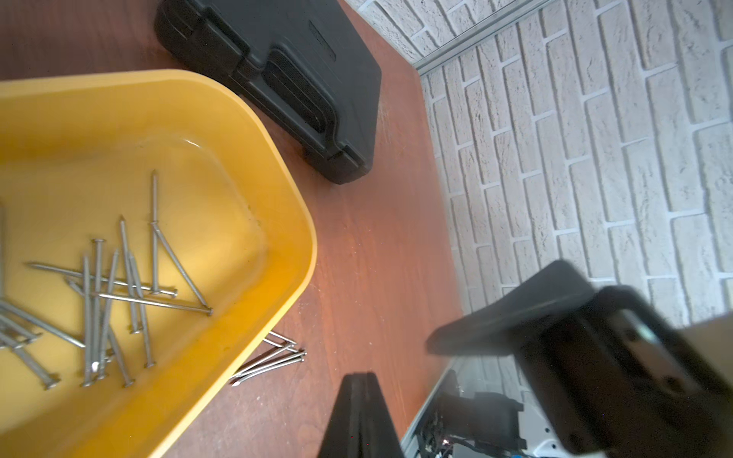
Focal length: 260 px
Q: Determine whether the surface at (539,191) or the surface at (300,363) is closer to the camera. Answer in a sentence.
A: That's the surface at (300,363).
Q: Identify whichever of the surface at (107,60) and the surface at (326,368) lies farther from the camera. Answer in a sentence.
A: I'd go with the surface at (326,368).
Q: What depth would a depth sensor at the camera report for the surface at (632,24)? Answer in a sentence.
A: That's 50.9cm.
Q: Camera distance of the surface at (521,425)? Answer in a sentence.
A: That's 40.6cm.
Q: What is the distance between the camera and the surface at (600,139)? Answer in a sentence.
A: It's about 55.4cm away.
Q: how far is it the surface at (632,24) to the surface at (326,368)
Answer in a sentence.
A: The distance is about 81.7cm.
